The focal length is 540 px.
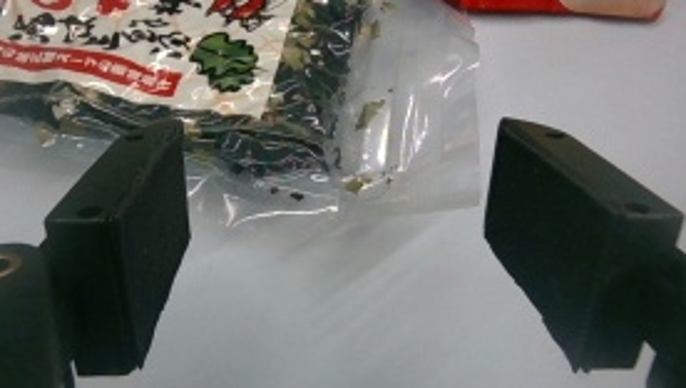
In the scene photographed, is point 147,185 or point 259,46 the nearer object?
point 147,185

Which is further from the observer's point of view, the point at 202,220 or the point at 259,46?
the point at 259,46

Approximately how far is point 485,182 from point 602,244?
0.13 meters

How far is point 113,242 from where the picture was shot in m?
0.07

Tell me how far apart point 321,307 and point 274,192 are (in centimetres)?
4.0

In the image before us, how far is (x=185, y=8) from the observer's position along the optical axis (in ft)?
0.75

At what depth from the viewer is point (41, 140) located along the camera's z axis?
0.18 meters

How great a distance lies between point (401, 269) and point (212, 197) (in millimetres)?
69

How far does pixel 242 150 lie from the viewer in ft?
0.60

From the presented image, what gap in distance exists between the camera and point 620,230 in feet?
0.26

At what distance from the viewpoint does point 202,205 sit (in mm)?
184

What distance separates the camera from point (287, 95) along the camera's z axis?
0.675 feet

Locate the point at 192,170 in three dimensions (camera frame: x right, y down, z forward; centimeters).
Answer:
(-5.1, -0.8, 18.0)

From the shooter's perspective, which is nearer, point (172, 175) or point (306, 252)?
point (172, 175)

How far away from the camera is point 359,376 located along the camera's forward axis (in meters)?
0.16

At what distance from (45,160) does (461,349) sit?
155 mm

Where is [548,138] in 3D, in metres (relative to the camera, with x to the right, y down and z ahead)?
(0.037, -0.010, 0.100)
